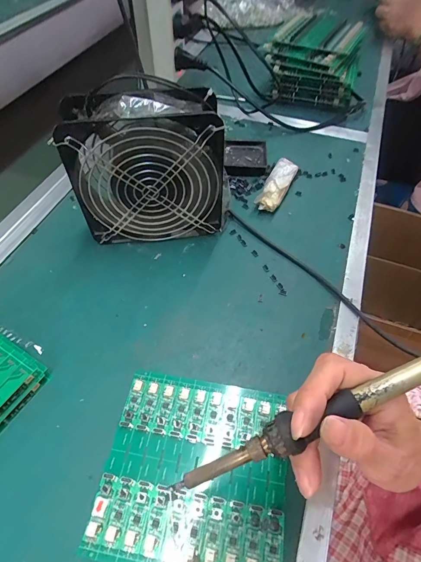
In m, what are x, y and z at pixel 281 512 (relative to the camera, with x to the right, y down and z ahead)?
(0.052, 0.169, 0.249)

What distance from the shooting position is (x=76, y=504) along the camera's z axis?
0.254m

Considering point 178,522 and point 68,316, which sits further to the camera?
point 68,316

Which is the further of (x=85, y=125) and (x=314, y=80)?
(x=314, y=80)

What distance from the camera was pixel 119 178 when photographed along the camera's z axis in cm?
33.1

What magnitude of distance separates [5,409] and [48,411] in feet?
0.106

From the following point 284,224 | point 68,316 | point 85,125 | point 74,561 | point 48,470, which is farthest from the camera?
point 284,224

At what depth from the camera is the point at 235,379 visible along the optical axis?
0.310 metres

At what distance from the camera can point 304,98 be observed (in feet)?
1.850

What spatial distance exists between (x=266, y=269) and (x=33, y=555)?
12.29 inches

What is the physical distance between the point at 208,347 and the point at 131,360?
0.243 ft

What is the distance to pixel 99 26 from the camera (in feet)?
2.010

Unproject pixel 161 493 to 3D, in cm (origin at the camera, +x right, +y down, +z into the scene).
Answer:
(-3.7, 16.0, 25.7)

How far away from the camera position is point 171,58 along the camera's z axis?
0.521m

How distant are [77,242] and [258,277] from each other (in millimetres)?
219

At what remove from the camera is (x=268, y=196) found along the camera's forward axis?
431mm

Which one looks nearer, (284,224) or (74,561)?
(74,561)

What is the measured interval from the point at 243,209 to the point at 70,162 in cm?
21.2

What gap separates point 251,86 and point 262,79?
0.025 metres

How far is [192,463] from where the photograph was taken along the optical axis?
0.883 feet

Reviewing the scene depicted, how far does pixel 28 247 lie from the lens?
397 mm

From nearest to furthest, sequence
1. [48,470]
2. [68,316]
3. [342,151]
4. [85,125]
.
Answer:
[48,470], [85,125], [68,316], [342,151]

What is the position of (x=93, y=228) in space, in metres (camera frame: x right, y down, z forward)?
(-0.132, -0.059, 0.386)
